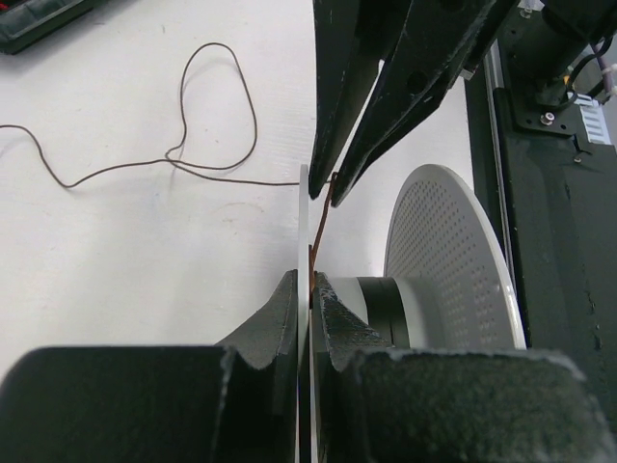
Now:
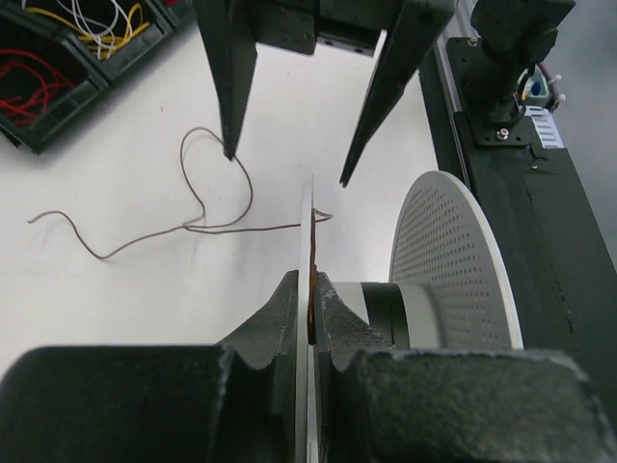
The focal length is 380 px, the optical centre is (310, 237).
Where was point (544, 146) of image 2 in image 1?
[589, 139]
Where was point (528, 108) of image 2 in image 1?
[578, 96]
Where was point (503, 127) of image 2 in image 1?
[549, 111]
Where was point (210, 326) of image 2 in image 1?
[187, 283]
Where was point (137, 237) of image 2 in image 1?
[113, 169]
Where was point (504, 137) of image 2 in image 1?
[548, 122]
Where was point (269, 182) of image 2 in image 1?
[277, 131]
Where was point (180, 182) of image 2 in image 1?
[174, 115]
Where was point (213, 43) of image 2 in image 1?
moved
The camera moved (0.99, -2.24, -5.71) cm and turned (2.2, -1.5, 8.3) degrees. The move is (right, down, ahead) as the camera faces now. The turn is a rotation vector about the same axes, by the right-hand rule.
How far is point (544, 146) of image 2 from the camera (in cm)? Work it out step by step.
Same point in image 1: (589, 139)
Lens distortion: small
Without the rotation = (589, 139) rotated by (-2.2, 1.5, -8.3) degrees = (585, 113)
Disparity in x = 585 - 544 = 41 px
Pixels from centre = 585 - 310 = 275 px
Depth = (focal length × move right - pixels from centre × move ahead) / disparity = (380 × 0.99 - 275 × (-5.71)) / 41 = (376.2 - (-1570.25)) / 41 = 1946.45 / 41 = 47.5 cm
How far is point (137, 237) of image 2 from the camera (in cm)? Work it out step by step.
Same point in image 1: (113, 169)
Lens distortion: small
Without the rotation = (113, 169) rotated by (-2.2, 1.5, -8.3) degrees = (120, 213)
Disparity in y = 213 - 237 = -24 px
Pixels from centre = 213 - 237 = -24 px
Depth = (focal length × move down - pixels from centre × move ahead) / disparity = (380 × (-2.24) - (-24) × (-5.71)) / (-24) = (-851.2 - 137.04) / (-24) = -988.24 / (-24) = 41.2 cm
